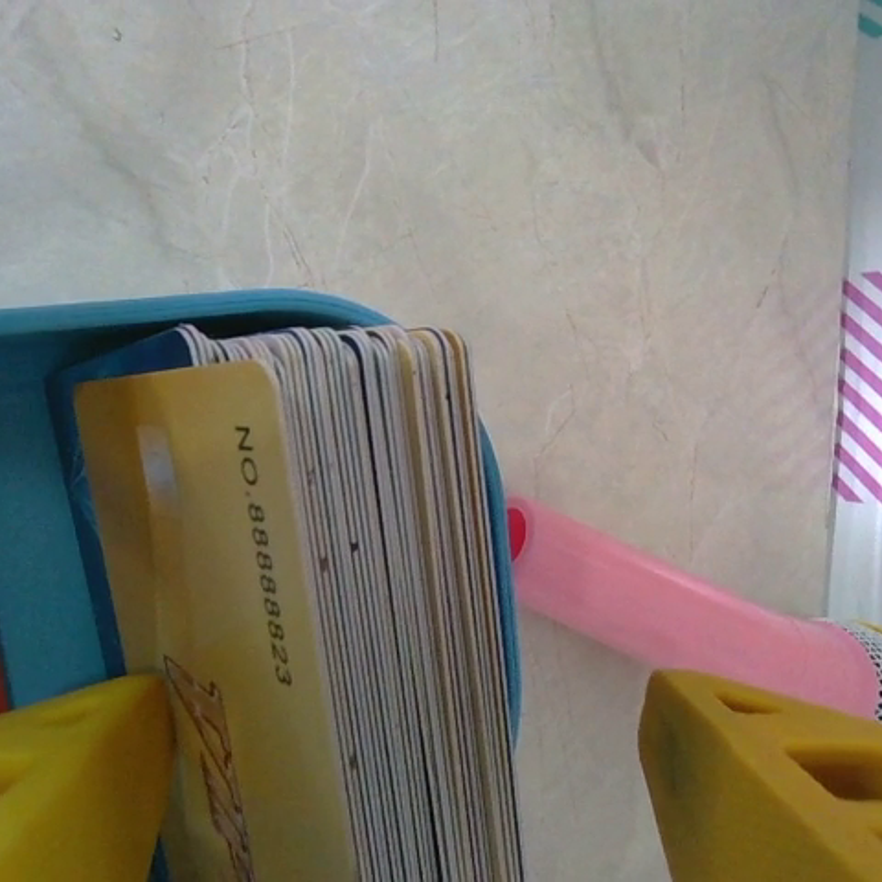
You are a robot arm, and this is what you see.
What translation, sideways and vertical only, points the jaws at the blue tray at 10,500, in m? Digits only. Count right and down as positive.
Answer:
(-0.059, -0.018)
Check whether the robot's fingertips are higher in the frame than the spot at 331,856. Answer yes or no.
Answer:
Yes
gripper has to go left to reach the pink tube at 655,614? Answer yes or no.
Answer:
No
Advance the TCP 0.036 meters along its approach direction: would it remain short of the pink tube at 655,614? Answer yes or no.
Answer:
Yes
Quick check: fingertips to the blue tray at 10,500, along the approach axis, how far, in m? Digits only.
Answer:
0.024
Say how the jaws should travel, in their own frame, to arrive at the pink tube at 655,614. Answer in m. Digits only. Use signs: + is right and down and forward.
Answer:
(0.063, 0.046, 0.076)
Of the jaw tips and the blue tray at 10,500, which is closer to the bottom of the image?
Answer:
The jaw tips
